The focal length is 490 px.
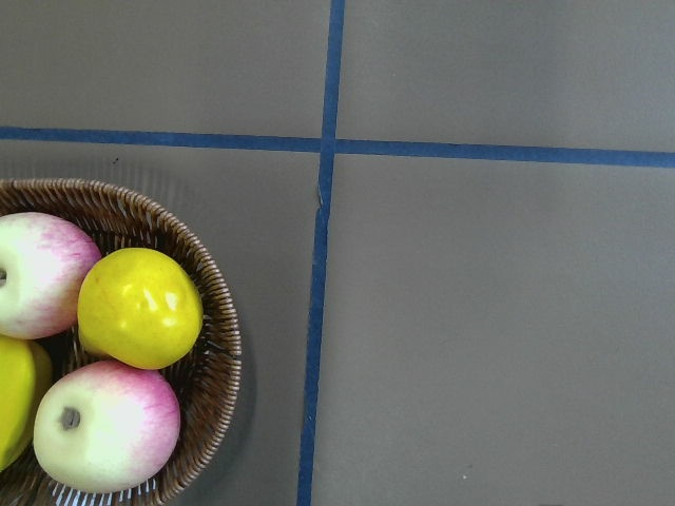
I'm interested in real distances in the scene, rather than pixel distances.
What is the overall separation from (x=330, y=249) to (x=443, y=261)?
8.0cm

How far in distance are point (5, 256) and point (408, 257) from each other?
0.833 ft

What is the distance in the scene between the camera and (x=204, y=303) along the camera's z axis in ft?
1.092

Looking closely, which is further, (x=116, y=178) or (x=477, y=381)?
(x=116, y=178)

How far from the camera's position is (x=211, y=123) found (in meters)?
0.357

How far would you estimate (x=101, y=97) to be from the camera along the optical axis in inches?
14.43

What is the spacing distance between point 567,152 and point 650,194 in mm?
60

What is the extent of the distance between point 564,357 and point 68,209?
0.358 m

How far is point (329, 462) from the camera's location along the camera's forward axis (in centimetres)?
35.0

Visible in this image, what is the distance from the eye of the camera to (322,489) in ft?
1.151

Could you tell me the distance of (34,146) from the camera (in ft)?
1.223

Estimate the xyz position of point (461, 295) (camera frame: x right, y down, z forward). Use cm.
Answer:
(8.5, 3.1, 33.9)

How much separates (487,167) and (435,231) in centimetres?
5.7

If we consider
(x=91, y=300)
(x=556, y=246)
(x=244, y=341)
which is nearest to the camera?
(x=91, y=300)

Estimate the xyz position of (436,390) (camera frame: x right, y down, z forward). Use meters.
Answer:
(0.068, 0.098, 0.342)

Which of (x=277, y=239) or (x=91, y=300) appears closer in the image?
(x=91, y=300)

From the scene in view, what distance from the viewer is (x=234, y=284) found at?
1.169ft

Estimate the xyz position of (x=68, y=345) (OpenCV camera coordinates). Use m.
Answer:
(-0.200, 0.070, 0.361)

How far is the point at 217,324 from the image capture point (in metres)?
0.326

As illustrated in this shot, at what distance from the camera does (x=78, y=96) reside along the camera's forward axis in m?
0.369

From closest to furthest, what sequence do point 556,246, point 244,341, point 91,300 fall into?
1. point 91,300
2. point 556,246
3. point 244,341

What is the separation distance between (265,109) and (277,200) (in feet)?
0.220

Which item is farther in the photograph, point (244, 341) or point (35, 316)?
point (244, 341)
